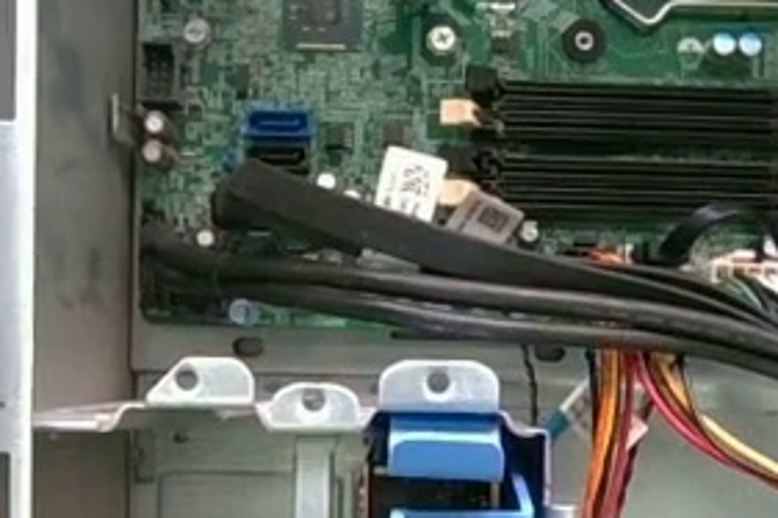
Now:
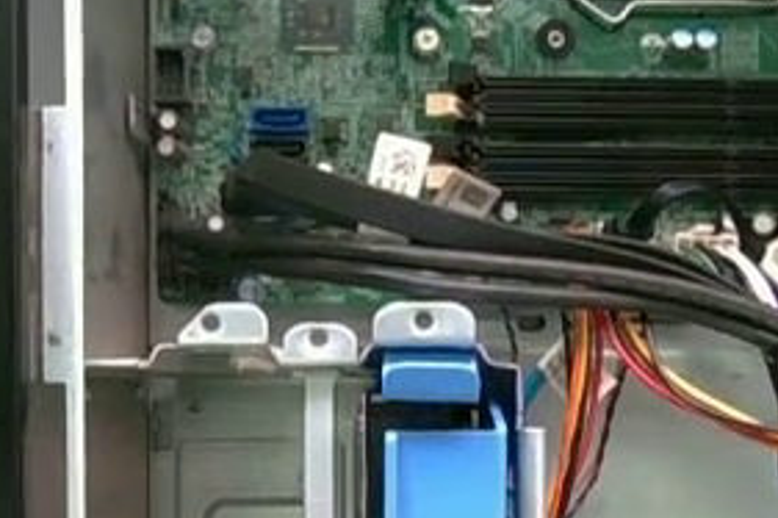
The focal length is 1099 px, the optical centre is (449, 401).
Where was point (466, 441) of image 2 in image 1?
out of view
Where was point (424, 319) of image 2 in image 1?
[439, 380]
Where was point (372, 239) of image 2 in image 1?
[378, 266]
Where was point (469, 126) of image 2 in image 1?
[487, 135]
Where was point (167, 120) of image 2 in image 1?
[154, 123]
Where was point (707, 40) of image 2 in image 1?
[750, 45]
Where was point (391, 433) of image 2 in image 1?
[398, 513]
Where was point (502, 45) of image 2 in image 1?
[525, 47]
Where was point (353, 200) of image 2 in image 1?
[356, 224]
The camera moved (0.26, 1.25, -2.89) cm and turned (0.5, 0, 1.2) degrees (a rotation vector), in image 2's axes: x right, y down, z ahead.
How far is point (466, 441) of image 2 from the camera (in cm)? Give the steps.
Match in image 1: out of view, so can't triangulate
Depth: about 18.8 cm
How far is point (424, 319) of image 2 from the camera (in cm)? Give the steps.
Match in image 1: (439, 380)
Lens distortion: small
Corrected for the turn = (439, 380) rotated by (-0.5, 0, -1.2) degrees = (439, 390)
Parallax in y = 390 - 319 = 71 px
Pixels from centre = 390 - 401 = -11 px
Depth = (focal length * move down - pixels from centre * move ahead) / parallax = (1099 * 1.25 - (-11) * (-2.89)) / 71 = (1373.75 - 31.79) / 71 = 1341.96 / 71 = 18.9 cm
